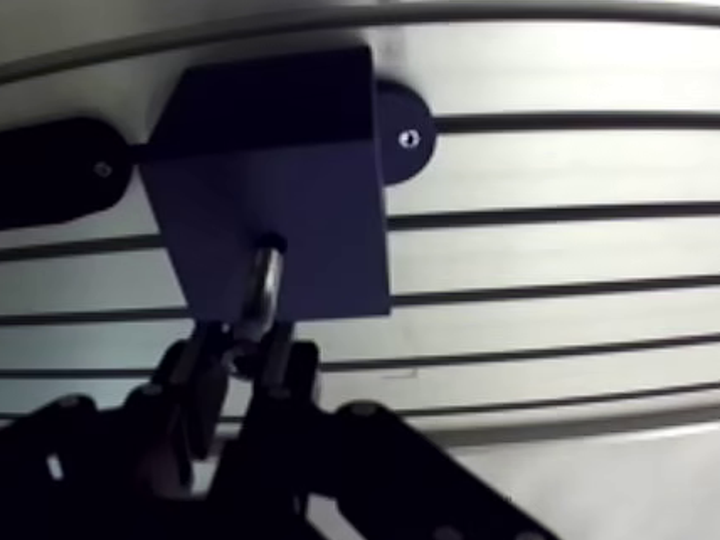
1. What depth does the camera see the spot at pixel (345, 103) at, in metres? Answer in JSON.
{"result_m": 0.203}
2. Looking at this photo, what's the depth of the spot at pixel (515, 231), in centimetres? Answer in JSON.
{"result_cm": 29.6}
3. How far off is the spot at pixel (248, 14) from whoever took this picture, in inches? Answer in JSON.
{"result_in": 8.9}
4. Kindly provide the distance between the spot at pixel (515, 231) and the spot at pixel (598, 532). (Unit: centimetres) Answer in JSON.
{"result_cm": 34.3}
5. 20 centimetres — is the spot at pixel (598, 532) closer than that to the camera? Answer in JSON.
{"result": false}
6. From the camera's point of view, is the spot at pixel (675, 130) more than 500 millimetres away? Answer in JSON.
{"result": false}
